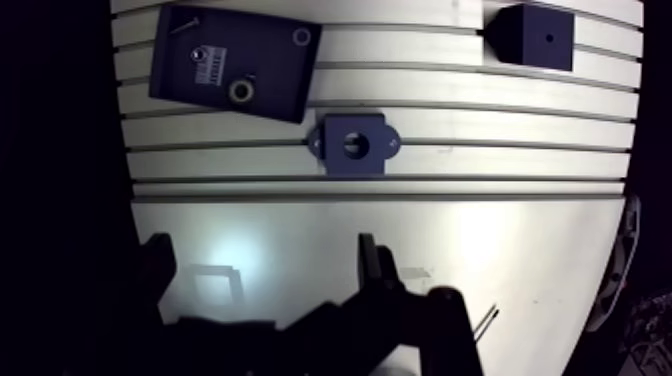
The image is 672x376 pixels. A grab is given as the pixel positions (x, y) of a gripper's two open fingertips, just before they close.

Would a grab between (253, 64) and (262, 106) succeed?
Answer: No

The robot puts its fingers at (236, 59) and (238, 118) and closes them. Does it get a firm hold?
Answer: Yes

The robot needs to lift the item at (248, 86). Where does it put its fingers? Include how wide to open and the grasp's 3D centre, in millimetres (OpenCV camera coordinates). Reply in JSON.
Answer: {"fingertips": [[237, 68], [247, 110]], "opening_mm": 56, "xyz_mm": [-114, -139, 468]}

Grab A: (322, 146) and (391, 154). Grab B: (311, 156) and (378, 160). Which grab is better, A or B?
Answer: A

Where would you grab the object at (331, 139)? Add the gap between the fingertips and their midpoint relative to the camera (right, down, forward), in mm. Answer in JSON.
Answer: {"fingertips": [[322, 143], [392, 142]], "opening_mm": 90, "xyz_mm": [32, -71, 488]}

